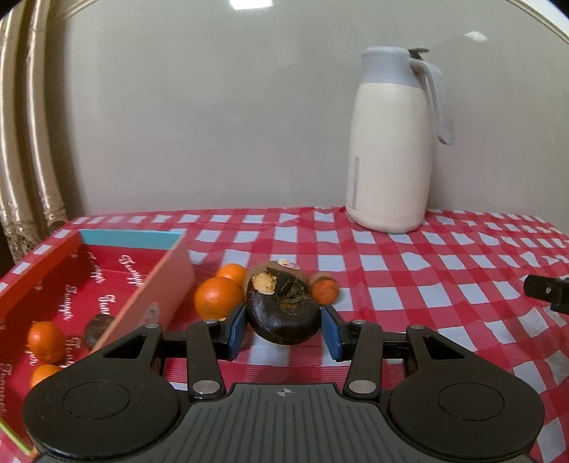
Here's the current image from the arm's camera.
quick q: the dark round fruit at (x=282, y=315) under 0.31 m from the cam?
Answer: yes
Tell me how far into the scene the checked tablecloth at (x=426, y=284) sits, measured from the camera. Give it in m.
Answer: Somewhere near 0.258 m.
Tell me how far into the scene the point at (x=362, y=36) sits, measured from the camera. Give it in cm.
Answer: Roughly 33.4 cm.
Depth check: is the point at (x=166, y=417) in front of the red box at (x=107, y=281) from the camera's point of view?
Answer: yes
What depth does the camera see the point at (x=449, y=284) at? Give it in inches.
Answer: Looks like 10.0 in.
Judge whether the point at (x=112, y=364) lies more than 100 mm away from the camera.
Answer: no
